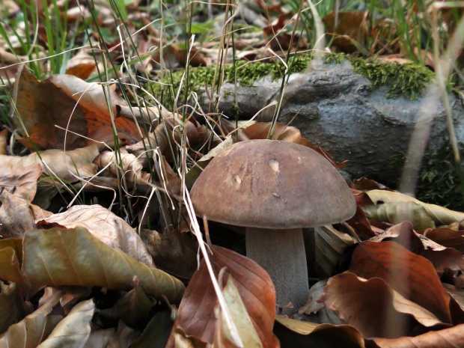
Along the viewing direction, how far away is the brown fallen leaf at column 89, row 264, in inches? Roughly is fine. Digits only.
13
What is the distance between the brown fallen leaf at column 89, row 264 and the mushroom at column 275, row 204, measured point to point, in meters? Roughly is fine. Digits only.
0.09
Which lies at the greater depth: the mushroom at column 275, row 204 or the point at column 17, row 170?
point at column 17, row 170
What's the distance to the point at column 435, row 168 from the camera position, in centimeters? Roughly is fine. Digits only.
48
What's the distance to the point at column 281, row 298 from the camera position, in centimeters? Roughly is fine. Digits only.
37
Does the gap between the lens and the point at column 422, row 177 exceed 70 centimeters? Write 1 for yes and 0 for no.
0
